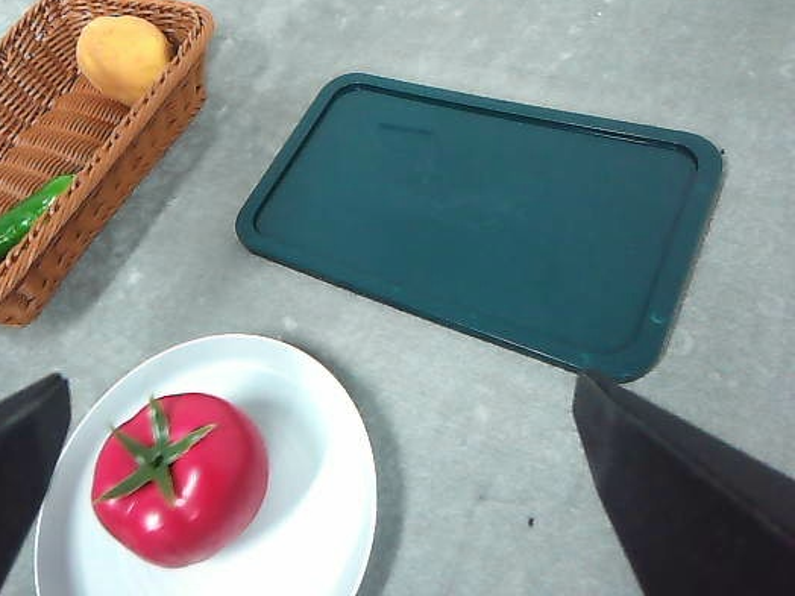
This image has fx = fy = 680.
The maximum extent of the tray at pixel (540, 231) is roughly twenty-six centimetres.
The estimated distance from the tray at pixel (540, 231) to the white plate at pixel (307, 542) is twenty-one centimetres.
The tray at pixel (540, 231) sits forty centimetres from the camera.
